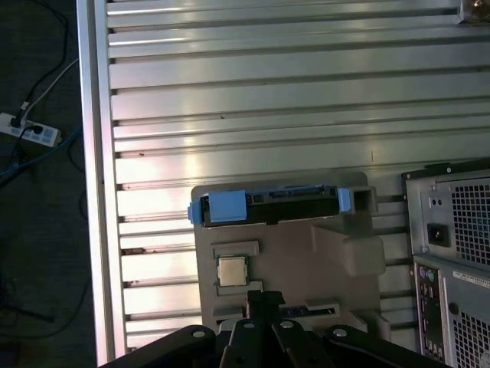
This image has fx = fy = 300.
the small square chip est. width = 3.4 cm
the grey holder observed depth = 36.7 cm
